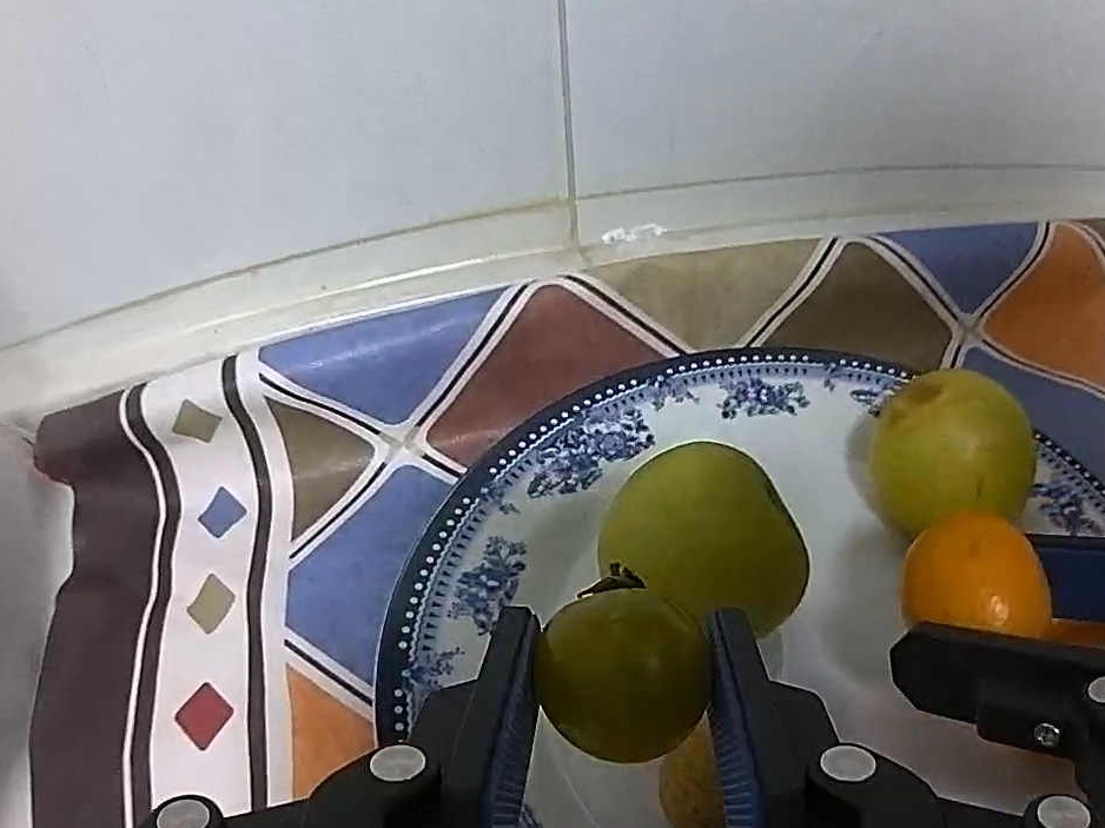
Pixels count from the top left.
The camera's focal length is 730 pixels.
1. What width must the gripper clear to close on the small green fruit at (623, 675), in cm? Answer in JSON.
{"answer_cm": 2.7}
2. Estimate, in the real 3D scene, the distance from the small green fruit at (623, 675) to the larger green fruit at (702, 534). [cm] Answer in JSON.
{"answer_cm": 5.7}
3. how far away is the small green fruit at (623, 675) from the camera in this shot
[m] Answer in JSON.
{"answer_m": 0.099}
